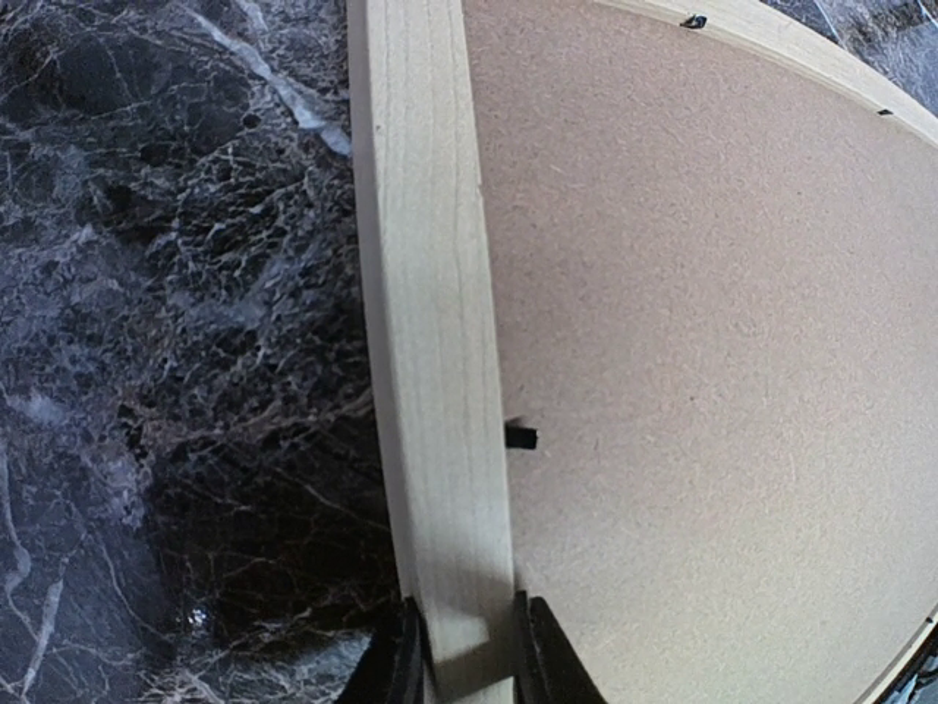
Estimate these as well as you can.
Which one, up or down in the camera frame, makes the tool point straight at the marble at (197, 536)?
=> up
which way to nudge the arm for the marble at (197, 536), left or right
=> left
how far forward along the tool axis is the marble at (197, 536) relative to the finger tips
=> approximately 0.006 meters
